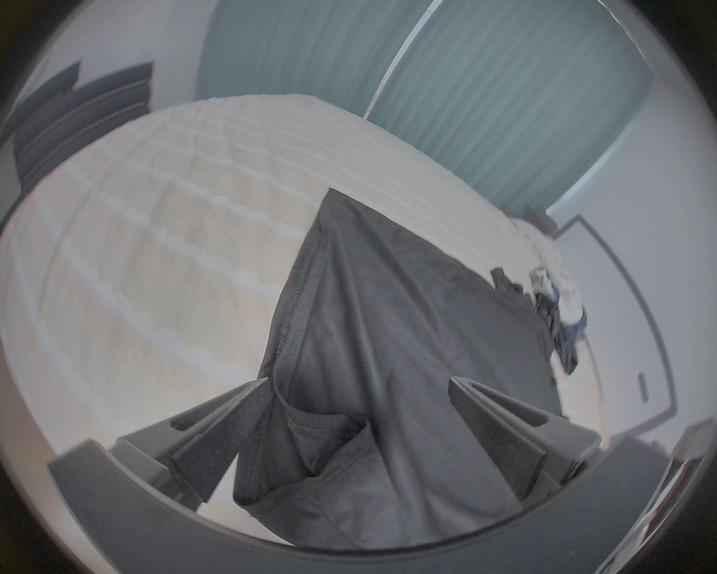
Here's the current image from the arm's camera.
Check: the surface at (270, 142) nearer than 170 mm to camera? no
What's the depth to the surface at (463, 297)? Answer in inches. Close to 11 in.
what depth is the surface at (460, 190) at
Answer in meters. Maybe 0.77 m.
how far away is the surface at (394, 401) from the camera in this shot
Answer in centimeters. Depth: 15 cm.
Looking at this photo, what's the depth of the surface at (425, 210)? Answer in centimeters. Estimated at 41 cm.
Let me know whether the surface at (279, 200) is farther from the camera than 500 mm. no
